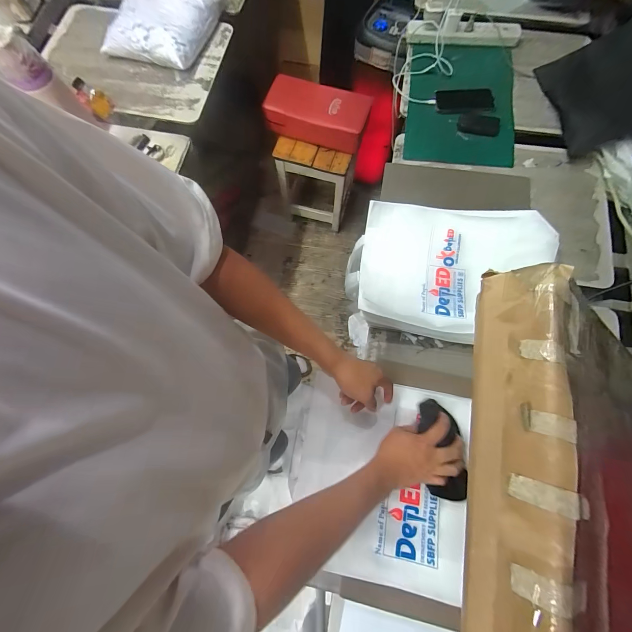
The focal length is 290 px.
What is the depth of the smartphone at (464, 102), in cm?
81.3
